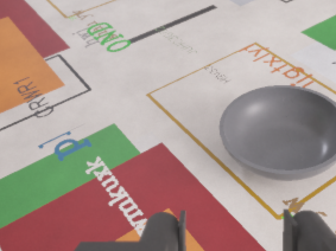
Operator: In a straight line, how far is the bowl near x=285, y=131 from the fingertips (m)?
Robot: about 0.167 m
